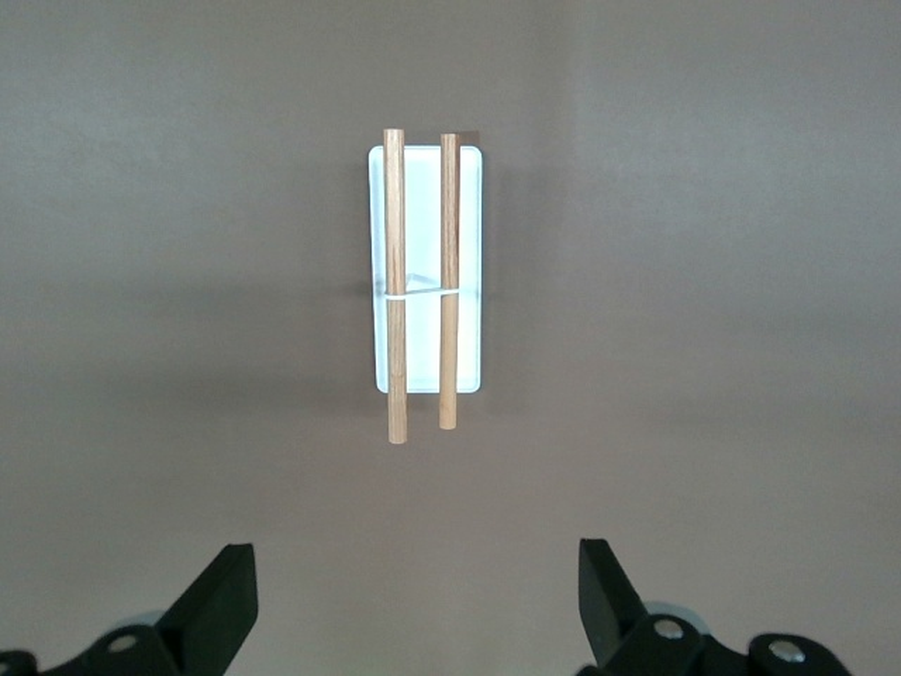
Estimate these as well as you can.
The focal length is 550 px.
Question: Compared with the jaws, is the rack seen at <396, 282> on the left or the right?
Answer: left

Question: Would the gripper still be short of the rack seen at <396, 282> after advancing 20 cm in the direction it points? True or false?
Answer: true

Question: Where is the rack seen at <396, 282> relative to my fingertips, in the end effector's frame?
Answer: 3.3 cm to the left / 8.6 cm up / 24.9 cm forward

